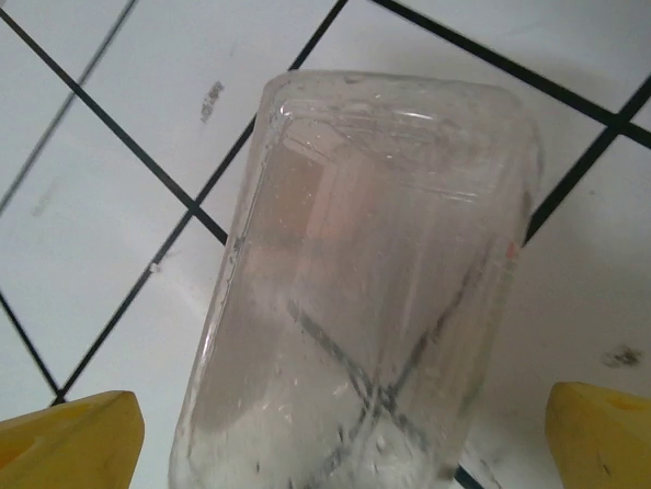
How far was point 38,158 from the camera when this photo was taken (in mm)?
212

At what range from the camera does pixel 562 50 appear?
4.81 inches

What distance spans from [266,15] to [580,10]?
108mm

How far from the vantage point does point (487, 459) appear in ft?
0.373

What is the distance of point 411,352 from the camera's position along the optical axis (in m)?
0.118

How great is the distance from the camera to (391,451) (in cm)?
11.7

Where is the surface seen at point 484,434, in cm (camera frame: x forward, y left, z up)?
(11.5, -4.3, -5.1)

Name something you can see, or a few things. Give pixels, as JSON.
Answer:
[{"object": "clear bottle", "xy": [365, 291]}]

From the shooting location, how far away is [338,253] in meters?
0.130

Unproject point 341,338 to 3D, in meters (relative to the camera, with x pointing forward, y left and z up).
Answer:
(0.126, -0.005, -0.027)

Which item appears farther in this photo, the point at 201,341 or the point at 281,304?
the point at 201,341

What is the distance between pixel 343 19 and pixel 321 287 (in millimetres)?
96

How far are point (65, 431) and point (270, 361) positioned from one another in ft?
0.223

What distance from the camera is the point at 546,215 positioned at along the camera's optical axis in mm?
117

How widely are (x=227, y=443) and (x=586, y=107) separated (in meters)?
0.145

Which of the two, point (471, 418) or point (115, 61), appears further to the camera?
point (115, 61)

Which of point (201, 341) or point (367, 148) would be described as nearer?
point (367, 148)

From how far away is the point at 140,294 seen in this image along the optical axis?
17.2 cm
